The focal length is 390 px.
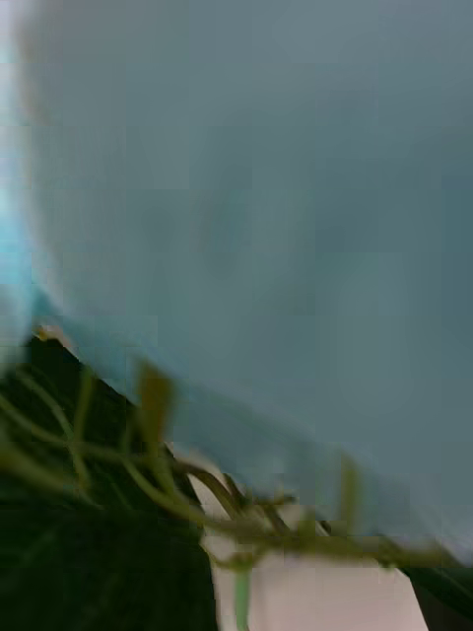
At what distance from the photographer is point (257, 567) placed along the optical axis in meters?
0.126

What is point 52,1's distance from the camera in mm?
81

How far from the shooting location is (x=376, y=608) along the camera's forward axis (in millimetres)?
140

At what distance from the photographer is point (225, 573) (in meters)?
0.124

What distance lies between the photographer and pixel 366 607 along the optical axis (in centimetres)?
13.9

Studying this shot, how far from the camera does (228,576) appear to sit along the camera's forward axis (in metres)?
0.125

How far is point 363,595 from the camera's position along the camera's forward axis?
13.7cm

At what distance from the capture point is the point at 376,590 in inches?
5.40
